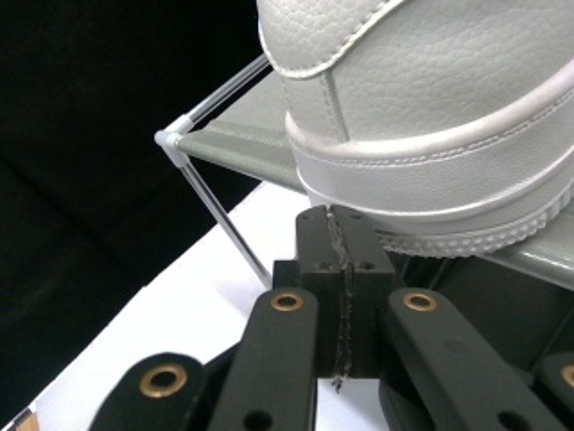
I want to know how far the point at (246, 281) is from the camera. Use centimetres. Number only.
41.8
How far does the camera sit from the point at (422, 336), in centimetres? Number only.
6.2
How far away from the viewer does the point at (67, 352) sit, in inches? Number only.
46.7
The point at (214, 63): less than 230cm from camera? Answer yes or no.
yes
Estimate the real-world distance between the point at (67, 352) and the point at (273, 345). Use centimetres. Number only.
136.3
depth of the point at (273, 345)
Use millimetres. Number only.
61
